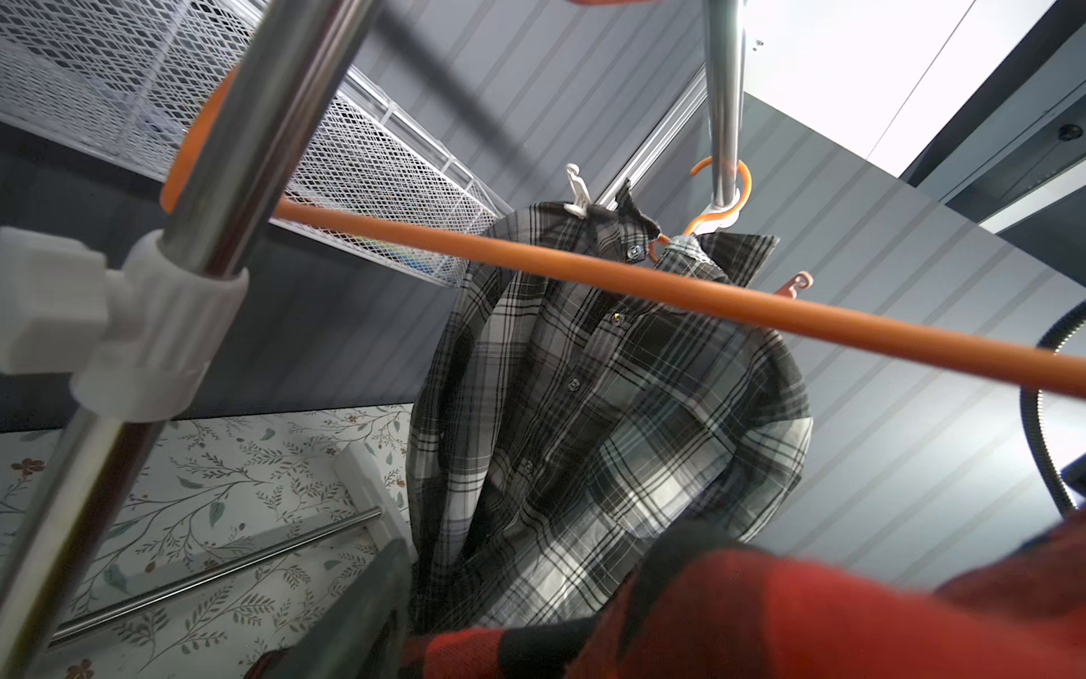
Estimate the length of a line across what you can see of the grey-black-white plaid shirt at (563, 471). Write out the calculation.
Actual size ≈ 36.6 cm
Edge pixels: (410, 440), (771, 515)
Apparent size = √((771 − 410)² + (515 − 440)²) = 369 px
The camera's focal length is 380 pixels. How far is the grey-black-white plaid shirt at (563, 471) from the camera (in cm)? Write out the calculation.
Depth = focal length × actual size / apparent size = 380 × 36.6 / 369 = 37.7 cm
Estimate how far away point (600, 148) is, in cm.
70.0
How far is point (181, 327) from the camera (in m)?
0.106
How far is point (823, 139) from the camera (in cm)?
67.3
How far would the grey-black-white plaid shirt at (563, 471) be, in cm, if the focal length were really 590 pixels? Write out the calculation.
Depth = focal length × actual size / apparent size = 590 × 36.6 / 369 = 58.5 cm
